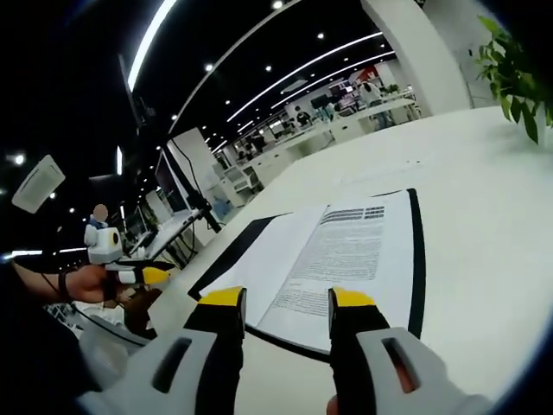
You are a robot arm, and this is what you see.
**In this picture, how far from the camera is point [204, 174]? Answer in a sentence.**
Point [204, 174] sits about 4.24 meters away.

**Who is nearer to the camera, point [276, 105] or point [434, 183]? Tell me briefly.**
Going with point [434, 183].

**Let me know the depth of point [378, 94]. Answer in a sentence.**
The camera is 3.15 meters from point [378, 94].

